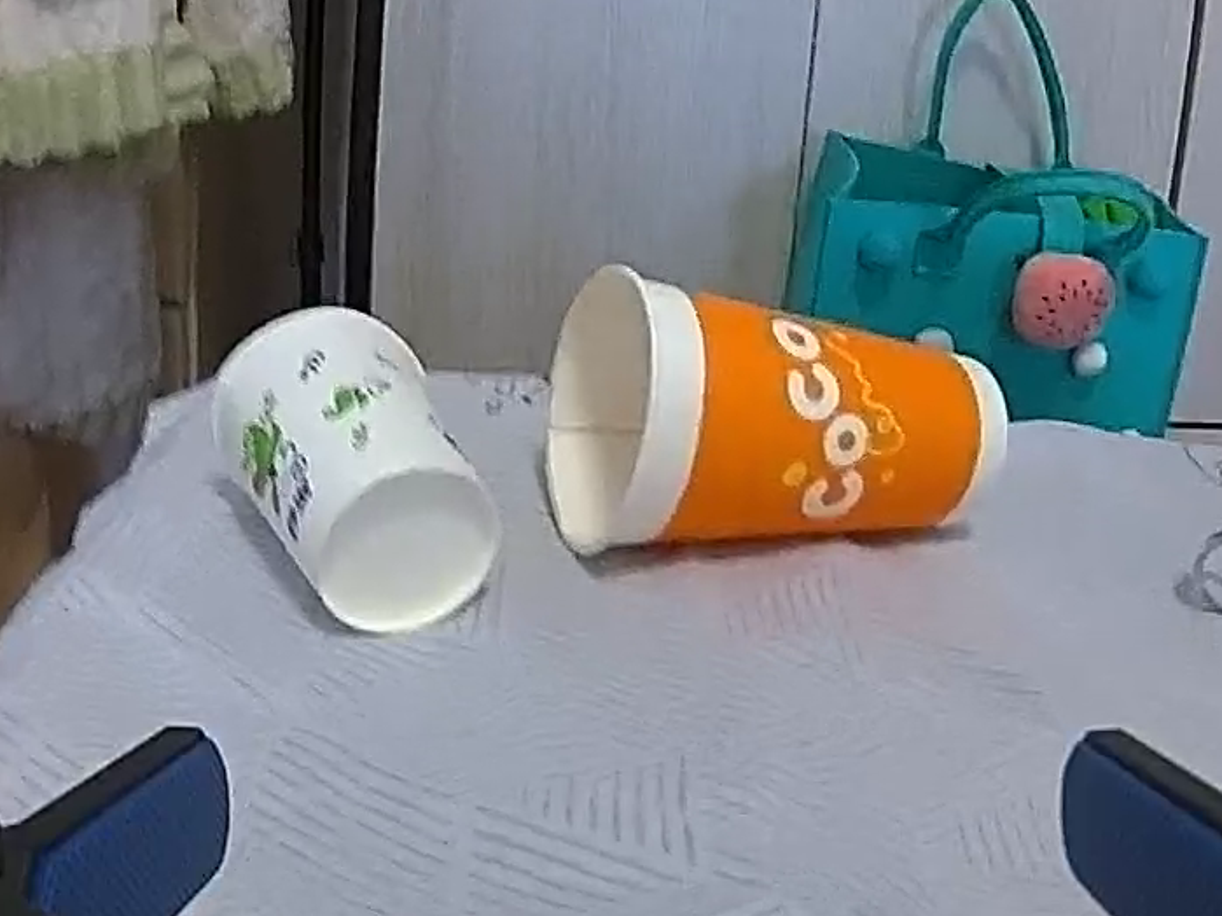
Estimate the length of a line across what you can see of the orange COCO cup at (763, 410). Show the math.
True size: about 15.1 cm
Endpoints: (551, 410), (1004, 410)
Size in the image = 1004 - 551 = 453 px
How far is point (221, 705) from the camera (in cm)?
30.4
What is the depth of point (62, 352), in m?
1.001
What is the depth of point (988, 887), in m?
0.266
